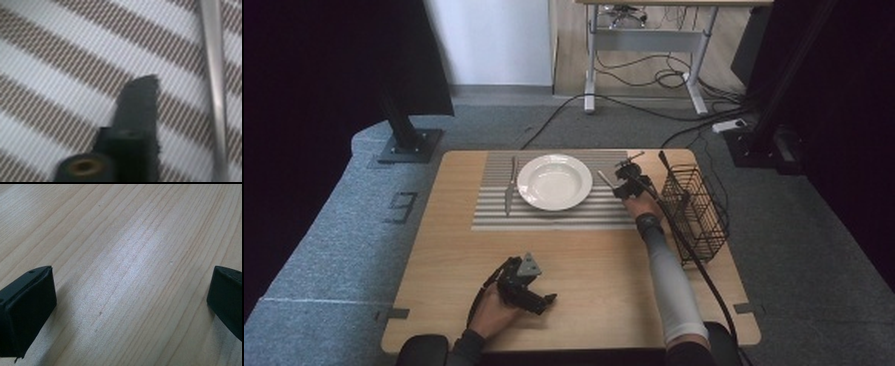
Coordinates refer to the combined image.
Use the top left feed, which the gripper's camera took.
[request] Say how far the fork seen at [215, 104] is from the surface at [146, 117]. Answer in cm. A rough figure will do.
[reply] about 6 centimetres
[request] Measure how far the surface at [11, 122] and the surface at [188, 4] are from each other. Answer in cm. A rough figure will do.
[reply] about 8 centimetres
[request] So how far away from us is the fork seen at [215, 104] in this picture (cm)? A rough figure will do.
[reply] about 13 centimetres
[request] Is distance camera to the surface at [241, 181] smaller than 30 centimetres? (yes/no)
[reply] yes
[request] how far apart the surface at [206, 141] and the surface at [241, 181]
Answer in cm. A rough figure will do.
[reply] about 2 centimetres
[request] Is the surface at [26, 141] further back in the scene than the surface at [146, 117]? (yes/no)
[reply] yes
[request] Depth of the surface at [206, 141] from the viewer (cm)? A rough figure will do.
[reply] about 13 centimetres
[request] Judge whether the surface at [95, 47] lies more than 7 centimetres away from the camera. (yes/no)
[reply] yes
